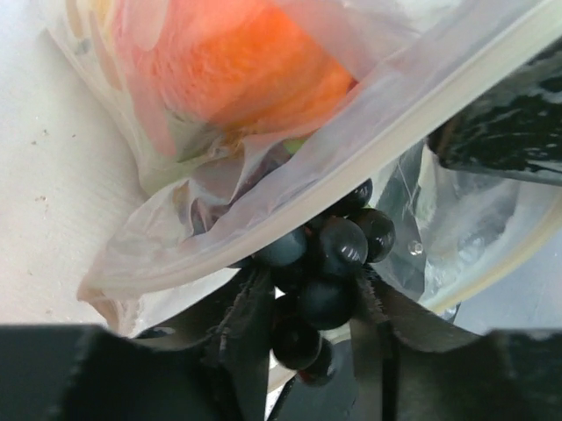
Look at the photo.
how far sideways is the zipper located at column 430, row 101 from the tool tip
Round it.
2 cm right, approximately.
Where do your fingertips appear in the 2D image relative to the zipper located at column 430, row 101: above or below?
The fingertips appear below the zipper located at column 430, row 101 in the 2D image.
